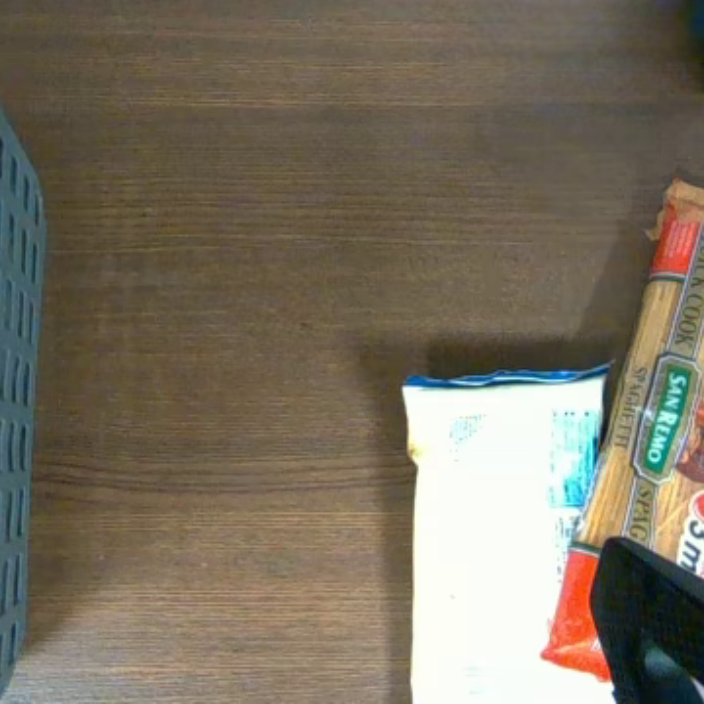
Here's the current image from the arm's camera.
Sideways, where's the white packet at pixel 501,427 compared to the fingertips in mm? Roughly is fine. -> right 130 millimetres
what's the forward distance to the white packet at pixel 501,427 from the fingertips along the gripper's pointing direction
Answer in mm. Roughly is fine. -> 255 millimetres
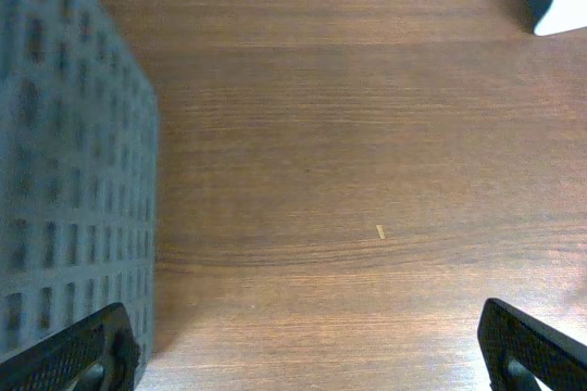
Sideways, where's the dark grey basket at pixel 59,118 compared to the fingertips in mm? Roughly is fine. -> left 152 millimetres
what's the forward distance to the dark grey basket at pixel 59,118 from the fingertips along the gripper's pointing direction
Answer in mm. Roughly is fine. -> 141 millimetres
